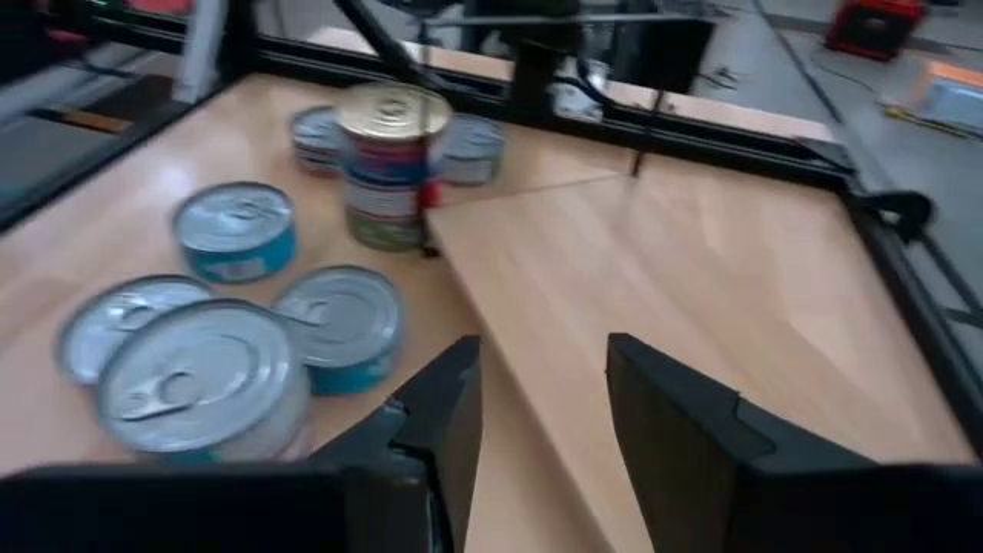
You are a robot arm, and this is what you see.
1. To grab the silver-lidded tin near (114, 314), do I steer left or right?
left
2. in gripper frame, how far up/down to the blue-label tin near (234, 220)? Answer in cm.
down: 3.7
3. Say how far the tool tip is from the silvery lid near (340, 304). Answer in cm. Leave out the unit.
23.9
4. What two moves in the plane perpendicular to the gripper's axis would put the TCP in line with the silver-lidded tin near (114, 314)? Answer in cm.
left: 23.8, down: 7.2
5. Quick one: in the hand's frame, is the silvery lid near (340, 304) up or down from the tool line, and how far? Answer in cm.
down: 7.6
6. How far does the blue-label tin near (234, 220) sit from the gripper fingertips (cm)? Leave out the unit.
34.1
